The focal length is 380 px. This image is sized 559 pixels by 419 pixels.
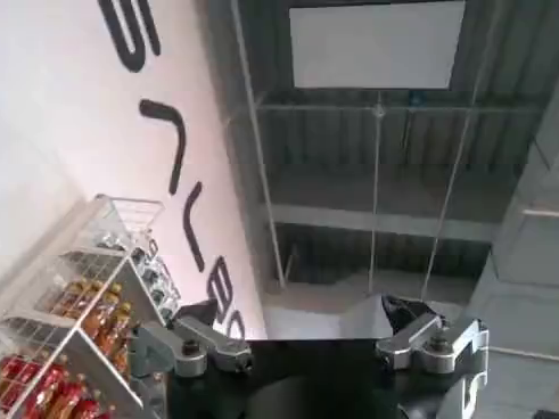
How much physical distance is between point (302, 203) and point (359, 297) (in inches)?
13.04

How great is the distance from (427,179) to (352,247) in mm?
319

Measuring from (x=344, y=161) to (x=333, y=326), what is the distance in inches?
18.34

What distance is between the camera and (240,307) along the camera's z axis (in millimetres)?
904

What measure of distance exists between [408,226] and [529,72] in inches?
14.44

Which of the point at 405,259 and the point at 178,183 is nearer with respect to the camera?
the point at 178,183

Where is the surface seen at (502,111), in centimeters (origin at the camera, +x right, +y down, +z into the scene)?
(41.6, -18.3, 69.5)

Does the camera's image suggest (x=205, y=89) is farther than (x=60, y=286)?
Yes

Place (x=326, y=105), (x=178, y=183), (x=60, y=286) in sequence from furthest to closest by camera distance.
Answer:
(x=326, y=105), (x=178, y=183), (x=60, y=286)

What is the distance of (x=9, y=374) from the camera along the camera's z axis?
1.021 ft

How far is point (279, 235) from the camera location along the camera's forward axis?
41.06 inches

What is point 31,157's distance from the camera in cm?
35.2

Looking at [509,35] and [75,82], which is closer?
[75,82]

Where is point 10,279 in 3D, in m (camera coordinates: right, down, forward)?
(-0.245, 0.064, 0.343)

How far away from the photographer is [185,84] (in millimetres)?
573

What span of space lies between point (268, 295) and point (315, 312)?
0.146m

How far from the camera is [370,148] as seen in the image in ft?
2.852

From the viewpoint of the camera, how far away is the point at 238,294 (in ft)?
2.878

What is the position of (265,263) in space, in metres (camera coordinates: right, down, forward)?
(-0.037, 0.149, 1.041)

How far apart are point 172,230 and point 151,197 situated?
0.075 metres

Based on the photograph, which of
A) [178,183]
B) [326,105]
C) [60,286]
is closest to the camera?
[60,286]

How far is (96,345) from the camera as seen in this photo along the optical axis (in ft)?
1.187

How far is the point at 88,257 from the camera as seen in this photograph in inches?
15.45
